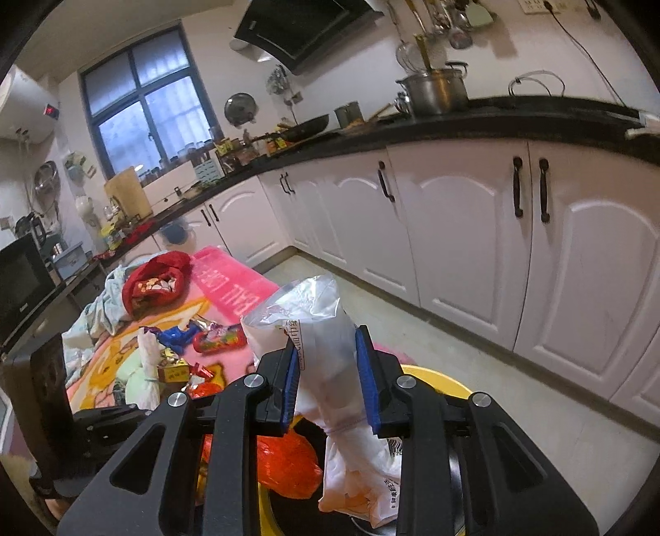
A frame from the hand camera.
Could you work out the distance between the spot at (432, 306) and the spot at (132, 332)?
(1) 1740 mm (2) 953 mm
(2)
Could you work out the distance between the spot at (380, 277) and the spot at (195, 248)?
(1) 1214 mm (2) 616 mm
(1)
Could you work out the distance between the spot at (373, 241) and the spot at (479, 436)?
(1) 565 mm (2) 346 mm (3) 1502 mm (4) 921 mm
(4)
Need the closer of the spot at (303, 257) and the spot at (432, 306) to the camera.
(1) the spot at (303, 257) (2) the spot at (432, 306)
(2)
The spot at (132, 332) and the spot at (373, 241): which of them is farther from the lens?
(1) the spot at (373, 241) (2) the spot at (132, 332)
(1)
